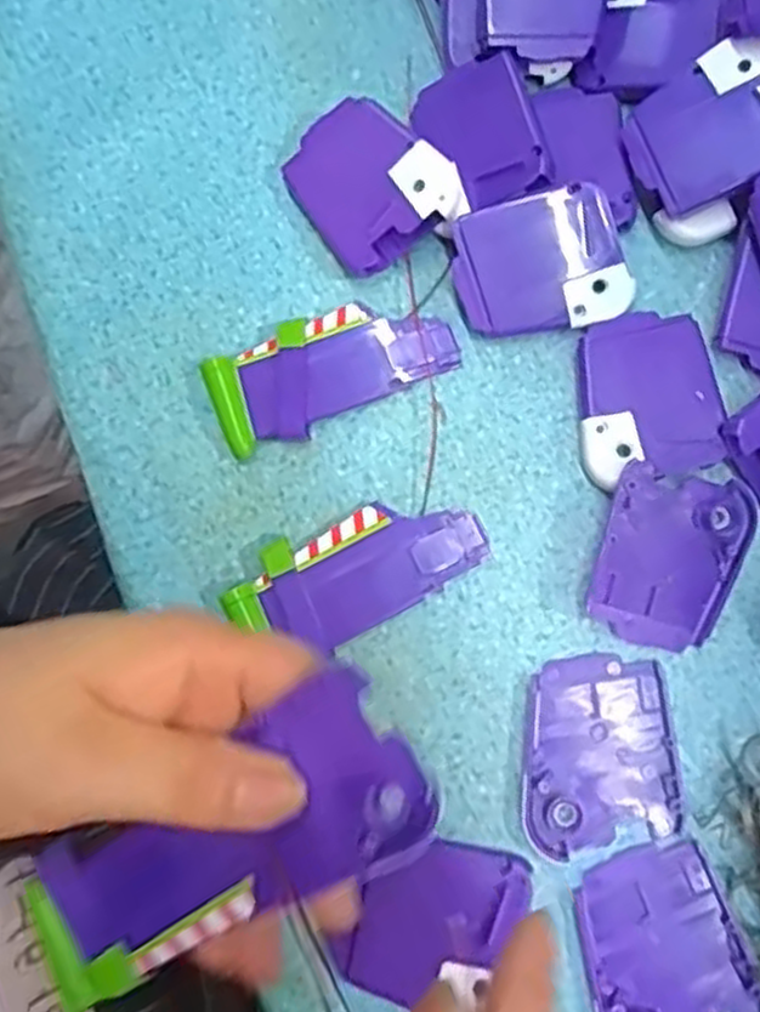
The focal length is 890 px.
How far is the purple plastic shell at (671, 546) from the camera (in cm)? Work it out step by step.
Endpoints: (697, 475), (647, 647)
Actual span: about 6.3 cm
Span in the image = sqrt((697 - 647)^2 + (647 - 475)^2) = 179 px
Depth = focal length * actual span / span in the image = 890 * 6.3 / 179 = 31.3 cm
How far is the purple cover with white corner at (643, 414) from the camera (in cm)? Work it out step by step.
Endpoints: (611, 321), (611, 493)
Actual span: about 6.2 cm
Span in the image = 493 - 321 = 172 px
Depth = focal length * actual span / span in the image = 890 * 6.2 / 172 = 32.1 cm
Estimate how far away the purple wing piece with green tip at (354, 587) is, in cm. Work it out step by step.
Endpoints: (250, 630), (456, 510)
Actual span: about 8.4 cm
Span in the image = sqrt((456 - 250)^2 + (630 - 510)^2) = 238 px
Depth = focal length * actual span / span in the image = 890 * 8.4 / 238 = 31.4 cm
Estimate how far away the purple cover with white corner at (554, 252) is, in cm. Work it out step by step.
Endpoints: (453, 288), (619, 240)
Actual span: about 6.3 cm
Span in the image = sqrt((619 - 453)^2 + (288 - 240)^2) = 173 px
Depth = focal length * actual span / span in the image = 890 * 6.3 / 173 = 32.4 cm
